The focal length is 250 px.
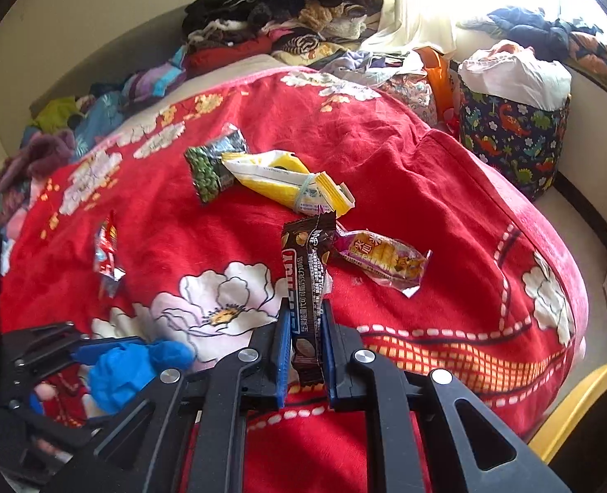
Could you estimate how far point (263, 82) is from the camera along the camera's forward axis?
46.3cm

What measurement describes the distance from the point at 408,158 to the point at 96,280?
0.310 meters

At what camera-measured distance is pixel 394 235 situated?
6.72 inches

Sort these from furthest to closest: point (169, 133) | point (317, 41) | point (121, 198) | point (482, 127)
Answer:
point (317, 41) → point (482, 127) → point (169, 133) → point (121, 198)

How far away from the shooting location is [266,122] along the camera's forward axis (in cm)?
30.0

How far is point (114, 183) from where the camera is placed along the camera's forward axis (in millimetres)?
316

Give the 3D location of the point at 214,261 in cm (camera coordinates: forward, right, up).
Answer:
(18.1, -6.7, -1.1)

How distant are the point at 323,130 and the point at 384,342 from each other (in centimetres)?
22.7

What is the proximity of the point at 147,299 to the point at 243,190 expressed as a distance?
12.5 cm

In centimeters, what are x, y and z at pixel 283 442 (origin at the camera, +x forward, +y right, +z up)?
(9.8, -1.0, -9.7)

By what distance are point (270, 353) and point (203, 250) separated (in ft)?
0.428

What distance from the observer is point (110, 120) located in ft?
2.602

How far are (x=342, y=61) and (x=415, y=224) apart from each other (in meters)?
1.243

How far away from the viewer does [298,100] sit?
349 millimetres

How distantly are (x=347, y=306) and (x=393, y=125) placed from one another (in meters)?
0.198

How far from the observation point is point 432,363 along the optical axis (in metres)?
0.116

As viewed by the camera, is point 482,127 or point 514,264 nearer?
point 514,264

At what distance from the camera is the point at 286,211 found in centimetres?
20.0

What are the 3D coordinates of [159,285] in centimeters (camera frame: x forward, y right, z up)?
(15.7, -10.2, -2.7)

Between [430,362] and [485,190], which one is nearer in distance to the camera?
[430,362]

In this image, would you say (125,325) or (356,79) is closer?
(125,325)

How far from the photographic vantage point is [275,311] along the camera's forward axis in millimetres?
151

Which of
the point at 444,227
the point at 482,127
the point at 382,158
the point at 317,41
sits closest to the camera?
the point at 444,227
